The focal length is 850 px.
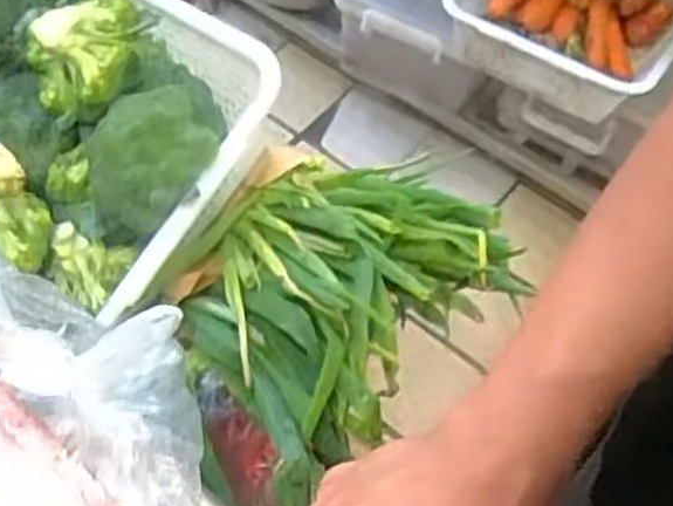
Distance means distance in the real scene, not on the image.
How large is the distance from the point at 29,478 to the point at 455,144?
4.546 ft

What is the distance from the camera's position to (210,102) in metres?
0.854

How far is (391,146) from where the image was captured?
1.749 m

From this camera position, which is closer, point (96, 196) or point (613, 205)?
point (613, 205)

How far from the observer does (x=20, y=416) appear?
50.1 centimetres

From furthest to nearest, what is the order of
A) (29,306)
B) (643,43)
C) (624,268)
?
(643,43)
(29,306)
(624,268)

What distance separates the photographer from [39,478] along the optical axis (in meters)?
0.490

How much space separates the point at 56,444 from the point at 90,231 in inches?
11.72

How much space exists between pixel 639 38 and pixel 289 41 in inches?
27.54

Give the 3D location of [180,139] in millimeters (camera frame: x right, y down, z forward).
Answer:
(-137, -98, 732)

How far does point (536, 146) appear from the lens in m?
1.632

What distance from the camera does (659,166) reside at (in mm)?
376

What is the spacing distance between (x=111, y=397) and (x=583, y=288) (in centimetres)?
29.4

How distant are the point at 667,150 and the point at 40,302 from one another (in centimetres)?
38.8

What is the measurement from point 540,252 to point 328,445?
3.490 ft

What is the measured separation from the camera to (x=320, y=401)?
65.8 cm

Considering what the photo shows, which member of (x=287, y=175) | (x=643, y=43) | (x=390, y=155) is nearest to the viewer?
(x=287, y=175)

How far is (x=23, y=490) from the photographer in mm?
487

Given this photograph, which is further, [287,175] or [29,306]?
[287,175]

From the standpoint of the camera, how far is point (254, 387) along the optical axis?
635mm

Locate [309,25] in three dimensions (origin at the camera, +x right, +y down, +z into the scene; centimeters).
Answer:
(-6.1, -46.2, 176.1)

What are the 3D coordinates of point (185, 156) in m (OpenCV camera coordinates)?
(-0.132, -0.083, 0.729)

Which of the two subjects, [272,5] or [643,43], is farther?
[272,5]
